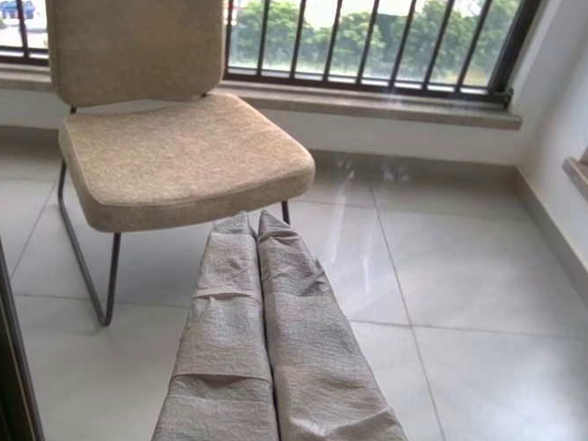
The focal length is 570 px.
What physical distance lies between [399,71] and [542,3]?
1.603 feet

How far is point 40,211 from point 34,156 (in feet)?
1.12

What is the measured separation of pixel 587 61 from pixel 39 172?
73.65 inches

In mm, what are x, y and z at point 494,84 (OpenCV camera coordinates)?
(726, -492, 2313)

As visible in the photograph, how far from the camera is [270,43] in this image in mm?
2152

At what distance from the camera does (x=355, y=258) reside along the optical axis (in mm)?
1884

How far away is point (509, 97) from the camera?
2286 millimetres

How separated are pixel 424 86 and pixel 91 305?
1467 mm

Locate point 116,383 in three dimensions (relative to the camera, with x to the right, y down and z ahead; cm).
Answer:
(-44.1, 40.8, 136.9)

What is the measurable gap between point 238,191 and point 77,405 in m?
0.65

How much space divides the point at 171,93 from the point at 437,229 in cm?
99.0

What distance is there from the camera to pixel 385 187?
7.164 ft

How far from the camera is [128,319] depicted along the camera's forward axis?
1.53 metres

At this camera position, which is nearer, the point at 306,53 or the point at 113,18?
the point at 113,18

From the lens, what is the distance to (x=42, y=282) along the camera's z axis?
1.59 m

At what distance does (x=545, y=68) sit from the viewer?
217.1 cm

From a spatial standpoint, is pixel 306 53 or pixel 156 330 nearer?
pixel 156 330

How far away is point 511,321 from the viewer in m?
1.76

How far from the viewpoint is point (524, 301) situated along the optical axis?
6.033 ft

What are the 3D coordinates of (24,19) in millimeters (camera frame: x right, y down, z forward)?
(-969, -725, 2019)

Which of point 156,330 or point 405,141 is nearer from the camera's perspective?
point 156,330
